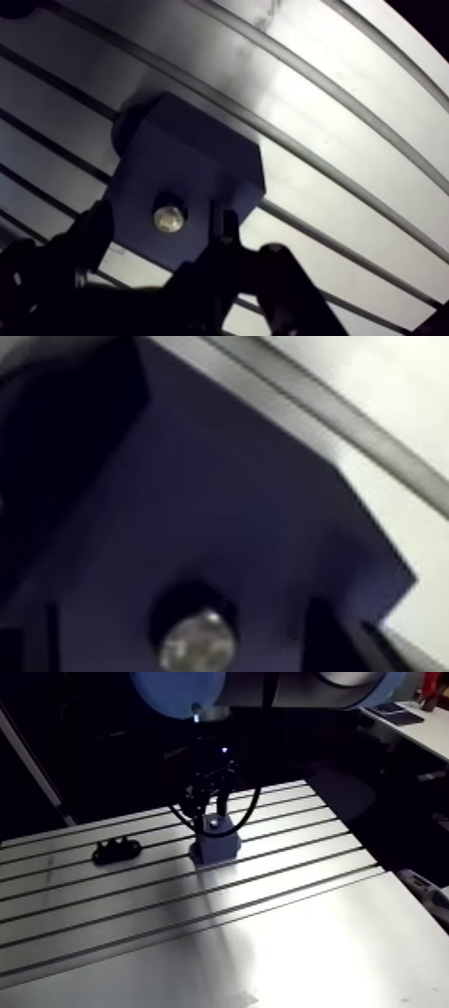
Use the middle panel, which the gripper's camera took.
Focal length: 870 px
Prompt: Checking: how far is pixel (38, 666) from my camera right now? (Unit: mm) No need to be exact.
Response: 143 millimetres.

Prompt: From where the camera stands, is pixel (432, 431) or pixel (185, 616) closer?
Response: Pixel (185, 616).

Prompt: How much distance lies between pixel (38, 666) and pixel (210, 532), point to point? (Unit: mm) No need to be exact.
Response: 51 millimetres.

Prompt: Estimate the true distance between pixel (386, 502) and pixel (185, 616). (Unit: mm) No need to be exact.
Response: 106 millimetres.

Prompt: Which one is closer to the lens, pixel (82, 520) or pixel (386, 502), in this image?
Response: Pixel (82, 520).

